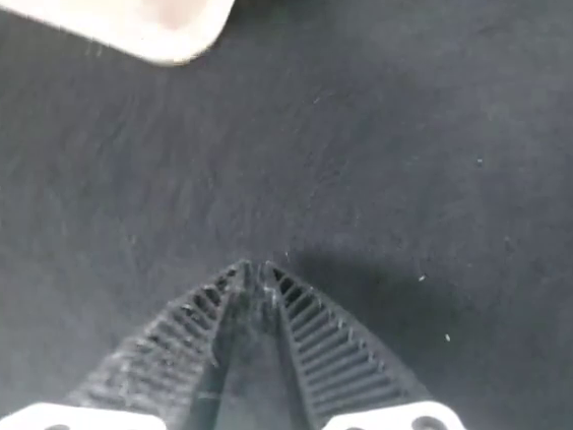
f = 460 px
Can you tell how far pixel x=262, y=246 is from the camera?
Relative to the camera, pixel x=262, y=246 sits at a depth of 15.6 centimeters.

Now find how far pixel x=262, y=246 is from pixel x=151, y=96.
The straight-line distance between pixel x=151, y=96 and pixel x=262, y=246 is 6.5 centimeters.

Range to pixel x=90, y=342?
From the lens, pixel x=90, y=342 is about 15.5 centimeters away.

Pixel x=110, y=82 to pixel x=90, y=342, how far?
The vector from pixel x=110, y=82 to pixel x=90, y=342 has a length of 8.9 centimeters.

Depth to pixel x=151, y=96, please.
Pixel x=151, y=96 appears at a camera distance of 16.0 centimeters.

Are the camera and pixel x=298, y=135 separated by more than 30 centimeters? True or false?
False

